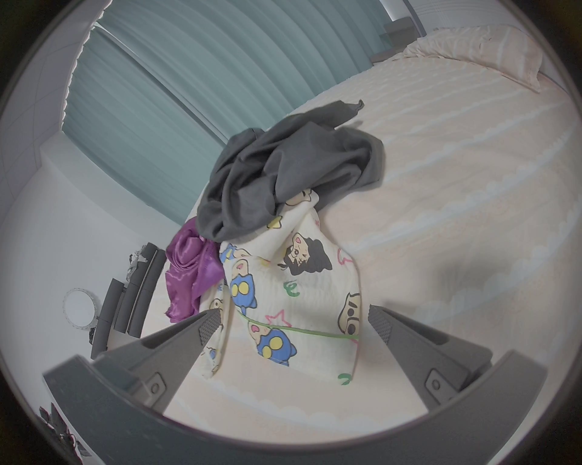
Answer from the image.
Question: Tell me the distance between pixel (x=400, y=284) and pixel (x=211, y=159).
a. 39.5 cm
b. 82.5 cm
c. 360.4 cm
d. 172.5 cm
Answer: d

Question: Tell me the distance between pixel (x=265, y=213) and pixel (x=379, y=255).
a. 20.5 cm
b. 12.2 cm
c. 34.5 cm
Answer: b

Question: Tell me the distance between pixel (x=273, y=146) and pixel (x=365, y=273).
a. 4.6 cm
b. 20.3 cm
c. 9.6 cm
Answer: b

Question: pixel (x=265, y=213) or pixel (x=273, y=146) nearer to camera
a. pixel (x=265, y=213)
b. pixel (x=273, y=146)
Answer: a

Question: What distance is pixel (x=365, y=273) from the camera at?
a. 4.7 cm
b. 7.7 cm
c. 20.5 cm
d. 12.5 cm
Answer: d

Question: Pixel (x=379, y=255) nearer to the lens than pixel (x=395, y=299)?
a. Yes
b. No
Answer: b

